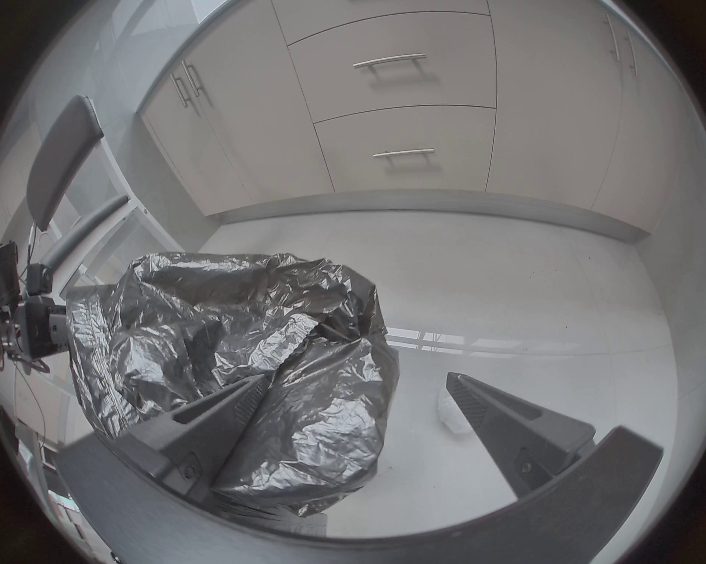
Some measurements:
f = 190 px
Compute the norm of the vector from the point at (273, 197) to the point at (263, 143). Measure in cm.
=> Approximately 21.5 cm.
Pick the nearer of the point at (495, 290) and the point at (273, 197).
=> The point at (495, 290), it seems.
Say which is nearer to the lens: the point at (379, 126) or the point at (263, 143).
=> The point at (379, 126) is closer.
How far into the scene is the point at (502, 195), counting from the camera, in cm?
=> About 44.4 cm from the camera.
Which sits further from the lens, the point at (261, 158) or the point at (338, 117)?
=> The point at (261, 158) is further.
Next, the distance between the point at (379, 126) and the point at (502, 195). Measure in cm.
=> My estimate is 40.0 cm.
